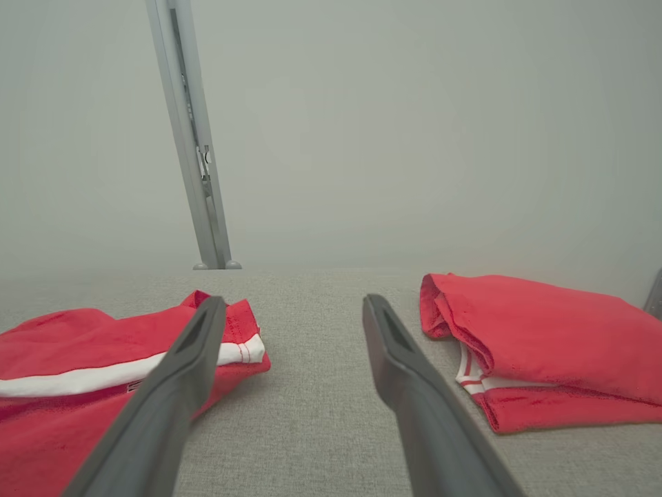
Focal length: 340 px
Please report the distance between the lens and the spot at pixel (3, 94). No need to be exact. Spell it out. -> twenty-five inches
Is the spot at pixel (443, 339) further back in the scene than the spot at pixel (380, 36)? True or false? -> false
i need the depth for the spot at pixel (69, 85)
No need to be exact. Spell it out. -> twenty-five inches
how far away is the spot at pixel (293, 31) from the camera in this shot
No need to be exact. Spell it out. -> twenty-five inches
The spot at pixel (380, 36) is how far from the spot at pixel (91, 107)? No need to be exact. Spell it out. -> twenty-three inches
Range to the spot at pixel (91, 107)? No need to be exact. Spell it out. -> twenty-six inches
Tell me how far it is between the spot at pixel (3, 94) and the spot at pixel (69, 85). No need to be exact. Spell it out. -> six inches
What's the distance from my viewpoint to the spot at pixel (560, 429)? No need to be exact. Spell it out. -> nine inches
